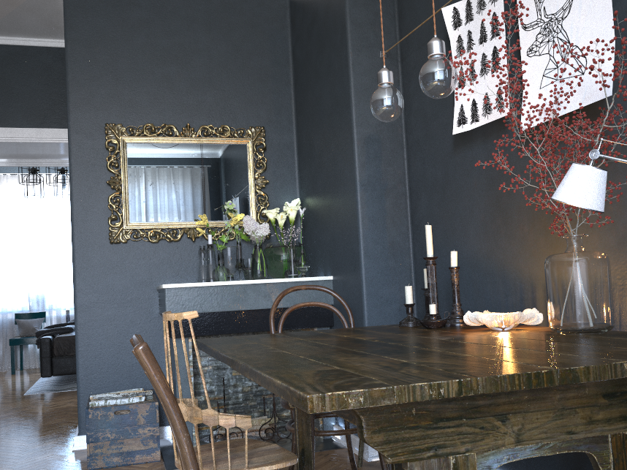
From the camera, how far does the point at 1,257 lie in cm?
908

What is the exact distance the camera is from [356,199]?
347 centimetres

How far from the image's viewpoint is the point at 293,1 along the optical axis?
4.52 m

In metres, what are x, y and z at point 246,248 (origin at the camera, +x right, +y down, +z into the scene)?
(-0.45, 0.09, 4.37)

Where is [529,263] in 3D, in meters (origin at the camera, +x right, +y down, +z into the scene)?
(0.84, 0.11, 2.52)

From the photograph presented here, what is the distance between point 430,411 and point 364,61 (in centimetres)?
259

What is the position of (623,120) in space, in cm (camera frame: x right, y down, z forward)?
(85, -31, 179)

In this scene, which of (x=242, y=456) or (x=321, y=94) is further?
(x=321, y=94)

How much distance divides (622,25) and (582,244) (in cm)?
72

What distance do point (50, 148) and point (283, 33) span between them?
2.36 metres

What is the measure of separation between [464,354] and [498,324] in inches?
23.9

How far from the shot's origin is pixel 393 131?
3.54 meters

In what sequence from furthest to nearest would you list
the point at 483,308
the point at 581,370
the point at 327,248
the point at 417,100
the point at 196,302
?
the point at 327,248 > the point at 196,302 > the point at 417,100 > the point at 483,308 > the point at 581,370

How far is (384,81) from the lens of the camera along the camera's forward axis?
2.11 meters

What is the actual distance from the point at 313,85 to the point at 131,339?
9.45 ft

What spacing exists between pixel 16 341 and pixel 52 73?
4.63 m

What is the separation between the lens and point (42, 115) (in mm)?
5150

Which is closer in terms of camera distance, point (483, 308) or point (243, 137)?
point (483, 308)

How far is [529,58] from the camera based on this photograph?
2345mm

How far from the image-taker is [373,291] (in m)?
3.42

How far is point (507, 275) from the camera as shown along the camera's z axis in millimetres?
2665

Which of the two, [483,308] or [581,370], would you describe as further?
[483,308]

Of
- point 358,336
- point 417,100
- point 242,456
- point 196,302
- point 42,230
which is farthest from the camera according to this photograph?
point 42,230
